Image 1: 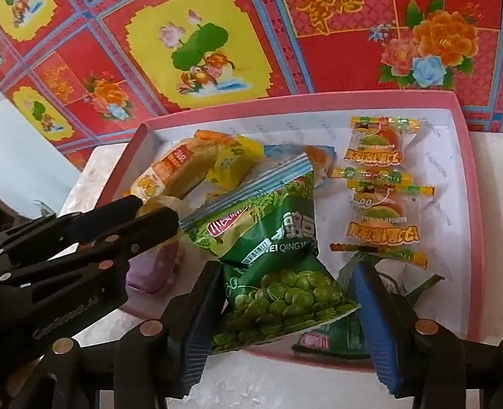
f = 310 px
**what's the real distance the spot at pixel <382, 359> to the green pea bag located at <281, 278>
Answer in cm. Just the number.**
4.6

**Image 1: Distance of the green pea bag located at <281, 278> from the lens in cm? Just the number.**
10.9

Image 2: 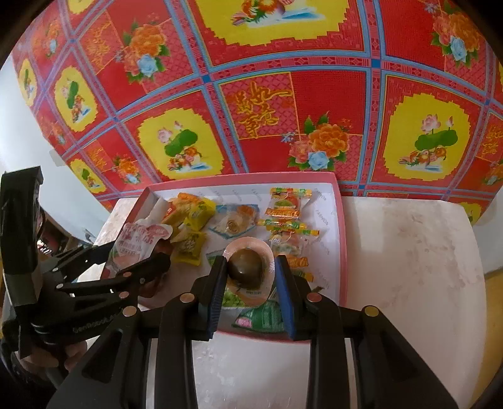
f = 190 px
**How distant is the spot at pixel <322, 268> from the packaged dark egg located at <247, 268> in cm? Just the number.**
9.2

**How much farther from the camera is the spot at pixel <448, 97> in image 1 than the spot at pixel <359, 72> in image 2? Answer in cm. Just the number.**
5.9

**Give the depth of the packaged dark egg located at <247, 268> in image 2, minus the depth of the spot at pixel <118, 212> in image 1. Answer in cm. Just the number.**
-8.2

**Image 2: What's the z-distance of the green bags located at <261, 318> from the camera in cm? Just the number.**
12.9

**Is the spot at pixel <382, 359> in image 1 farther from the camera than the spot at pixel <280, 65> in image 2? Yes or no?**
no

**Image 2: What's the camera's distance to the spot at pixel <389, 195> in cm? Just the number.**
20.6

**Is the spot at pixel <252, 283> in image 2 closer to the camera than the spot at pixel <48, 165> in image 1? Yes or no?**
yes

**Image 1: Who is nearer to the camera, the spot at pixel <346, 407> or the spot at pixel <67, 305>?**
spot at pixel <67, 305>

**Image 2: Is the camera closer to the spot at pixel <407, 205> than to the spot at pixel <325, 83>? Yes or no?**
no

